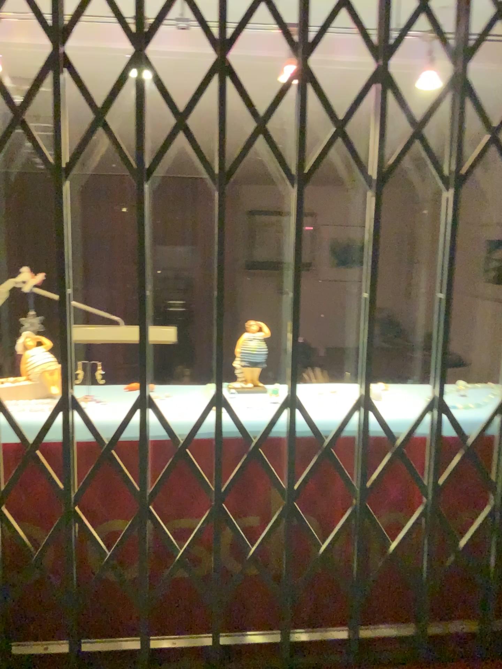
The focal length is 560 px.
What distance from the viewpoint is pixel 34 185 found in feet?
13.3

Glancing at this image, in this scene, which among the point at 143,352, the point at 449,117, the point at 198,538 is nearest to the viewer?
the point at 143,352

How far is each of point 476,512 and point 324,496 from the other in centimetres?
37

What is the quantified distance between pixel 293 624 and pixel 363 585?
18cm

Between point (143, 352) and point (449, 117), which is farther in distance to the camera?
point (449, 117)

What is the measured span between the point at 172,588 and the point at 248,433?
397 millimetres

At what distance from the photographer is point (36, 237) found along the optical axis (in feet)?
13.5

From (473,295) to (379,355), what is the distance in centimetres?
84

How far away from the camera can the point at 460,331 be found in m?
3.95

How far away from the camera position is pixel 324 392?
1.33 metres

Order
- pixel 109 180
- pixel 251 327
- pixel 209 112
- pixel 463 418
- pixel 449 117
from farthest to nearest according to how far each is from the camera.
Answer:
1. pixel 109 180
2. pixel 209 112
3. pixel 449 117
4. pixel 251 327
5. pixel 463 418

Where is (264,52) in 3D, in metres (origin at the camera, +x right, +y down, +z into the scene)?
(0.05, -0.89, 1.80)

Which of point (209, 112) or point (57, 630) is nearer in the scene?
point (57, 630)

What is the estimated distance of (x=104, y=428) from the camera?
1142 millimetres

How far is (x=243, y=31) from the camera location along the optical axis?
68.0 inches

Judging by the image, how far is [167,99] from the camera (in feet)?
3.38

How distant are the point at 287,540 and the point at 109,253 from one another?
10.8 feet

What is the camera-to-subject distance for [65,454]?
1.15 m

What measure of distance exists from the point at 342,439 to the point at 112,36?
4.52 feet

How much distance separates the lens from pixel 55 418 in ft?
3.76

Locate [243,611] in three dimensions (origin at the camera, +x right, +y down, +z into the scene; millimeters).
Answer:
(-15, 635, 1245)

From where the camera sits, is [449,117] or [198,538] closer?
[198,538]

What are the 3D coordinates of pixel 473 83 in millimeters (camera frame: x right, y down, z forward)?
(786, -858, 1964)
